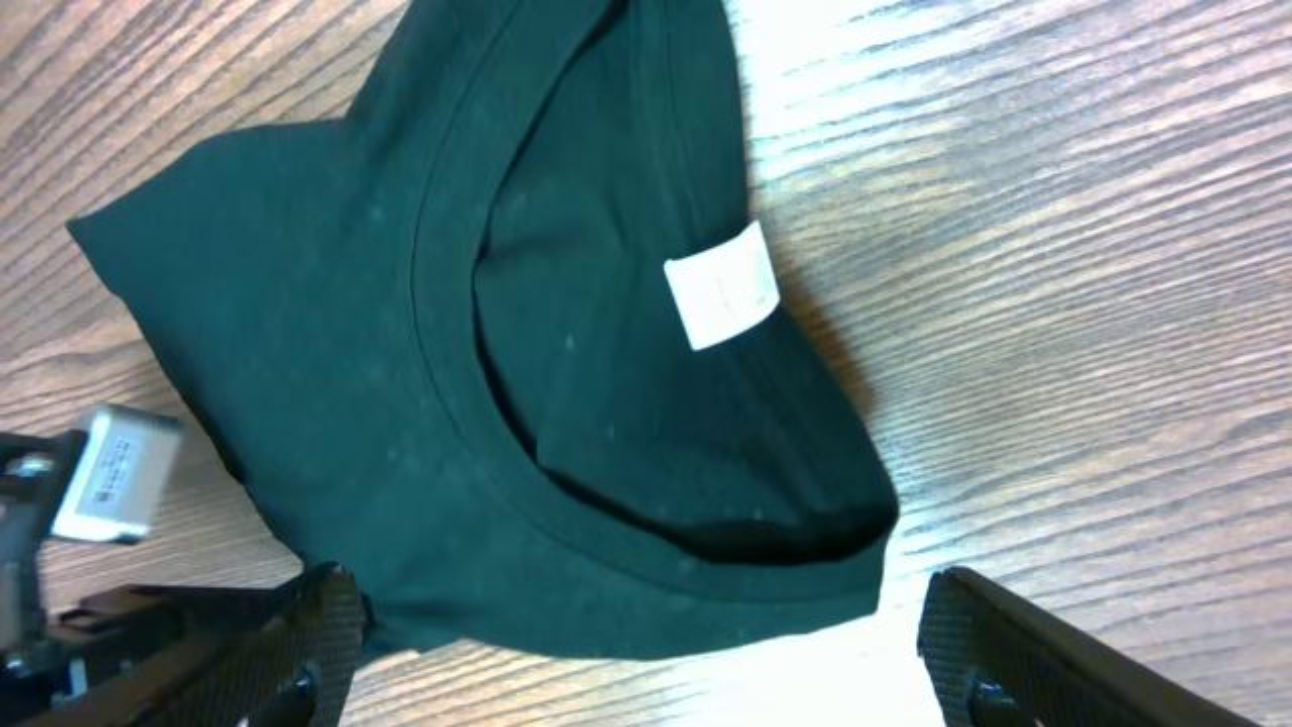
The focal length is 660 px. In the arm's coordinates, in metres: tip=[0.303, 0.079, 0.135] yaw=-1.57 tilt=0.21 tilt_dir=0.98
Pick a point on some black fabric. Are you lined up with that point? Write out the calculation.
Black fabric: pixel (586, 491)
Spot straight below the gripper: (710, 349)
Gap right in the image ≈ -0.044 m
Gap up in the image ≈ -0.060 m
Image right, in the arm's axes = (cos(yaw), sin(yaw)) = (cos(-1.57), sin(-1.57)) = (0.001, -1.000)
Image up, in the arm's axes = (-sin(yaw), cos(yaw)) = (1.000, 0.001)
Move = gap right × image right + gap up × image up = -0.044 × (0.001, -1.000) + (-0.060) × (1.000, 0.001) = (-0.060, 0.044) m
New position = tip + move = (0.303, 0.079) + (-0.060, 0.044) = (0.243, 0.123) m
Distance to move = √((-0.060)² + 0.044²) = 0.074 m
Lined up (within 0.02 m)? 0.074 ≥ 0.02, so no
